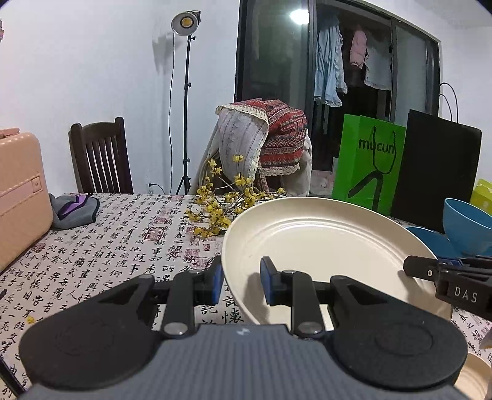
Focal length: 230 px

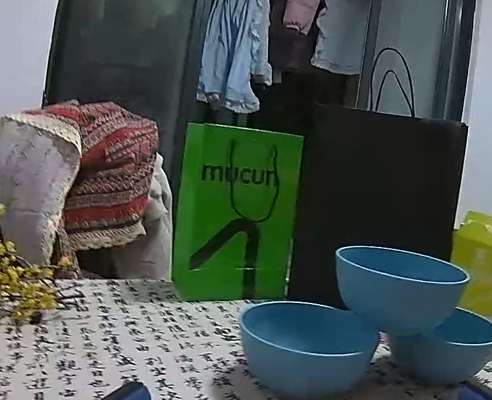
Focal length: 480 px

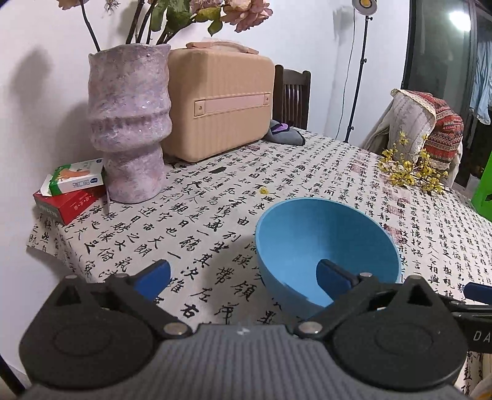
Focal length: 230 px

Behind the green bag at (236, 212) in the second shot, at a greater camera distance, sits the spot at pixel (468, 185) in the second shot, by 2057 mm.
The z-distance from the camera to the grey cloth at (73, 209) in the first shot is 484 mm.
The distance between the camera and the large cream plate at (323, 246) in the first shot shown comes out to 206 mm.
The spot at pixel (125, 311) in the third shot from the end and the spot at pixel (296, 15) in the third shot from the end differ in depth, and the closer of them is the spot at pixel (125, 311) in the third shot from the end.
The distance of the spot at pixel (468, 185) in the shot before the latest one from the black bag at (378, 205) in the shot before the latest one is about 2368 mm.
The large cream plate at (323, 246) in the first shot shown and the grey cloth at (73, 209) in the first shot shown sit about 593 mm from each other.
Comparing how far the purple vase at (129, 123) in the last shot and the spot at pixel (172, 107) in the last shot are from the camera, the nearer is the purple vase at (129, 123) in the last shot.
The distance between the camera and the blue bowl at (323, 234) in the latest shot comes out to 276 mm.
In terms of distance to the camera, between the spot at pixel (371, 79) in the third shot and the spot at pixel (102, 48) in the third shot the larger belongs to the spot at pixel (371, 79) in the third shot.
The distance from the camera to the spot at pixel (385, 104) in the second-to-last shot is 2697 mm.
